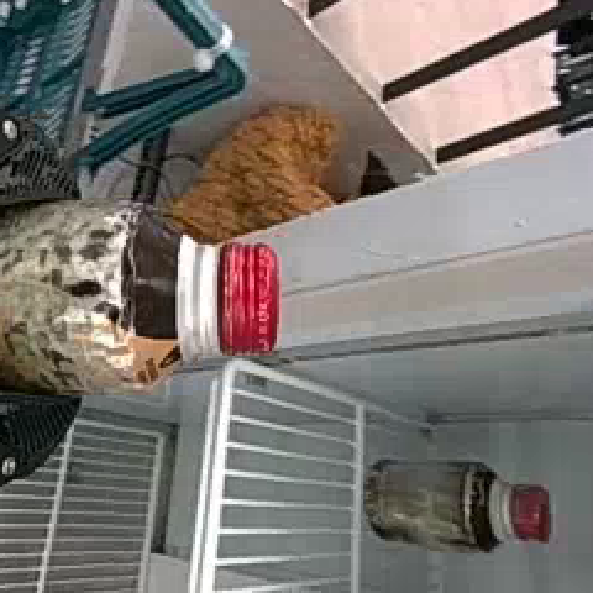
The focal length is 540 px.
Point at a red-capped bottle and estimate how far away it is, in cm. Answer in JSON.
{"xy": [58, 297], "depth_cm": 13.6}
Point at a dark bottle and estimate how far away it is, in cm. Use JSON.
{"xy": [443, 507], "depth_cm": 38.7}
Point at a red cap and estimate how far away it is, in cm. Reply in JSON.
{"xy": [248, 263], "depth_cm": 15.7}
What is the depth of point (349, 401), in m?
0.447
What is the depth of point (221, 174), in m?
1.157
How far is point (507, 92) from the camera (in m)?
2.008
